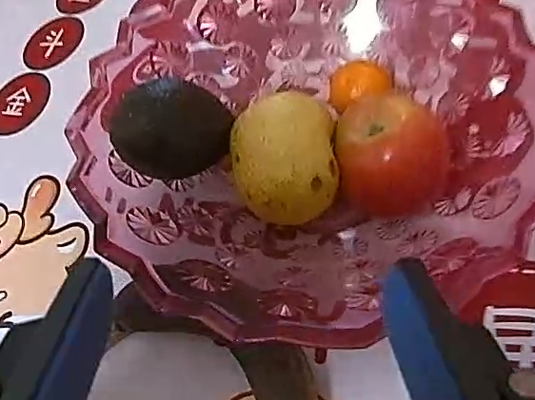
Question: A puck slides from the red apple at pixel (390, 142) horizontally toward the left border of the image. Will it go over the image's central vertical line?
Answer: yes

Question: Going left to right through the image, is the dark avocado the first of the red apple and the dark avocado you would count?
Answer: yes

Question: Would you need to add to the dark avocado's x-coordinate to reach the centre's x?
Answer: yes

